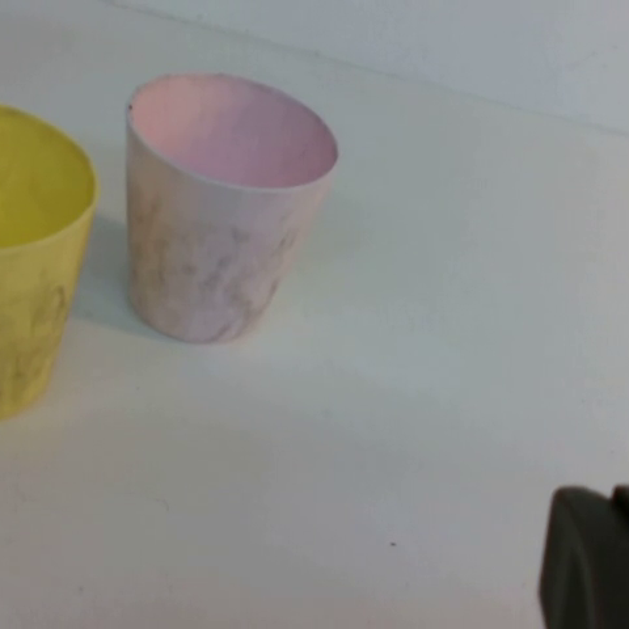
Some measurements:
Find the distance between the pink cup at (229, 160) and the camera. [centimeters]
33.3 centimeters.
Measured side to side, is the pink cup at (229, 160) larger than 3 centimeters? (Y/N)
Y
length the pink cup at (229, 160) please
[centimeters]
Roughly 10.5 centimeters at its longest.
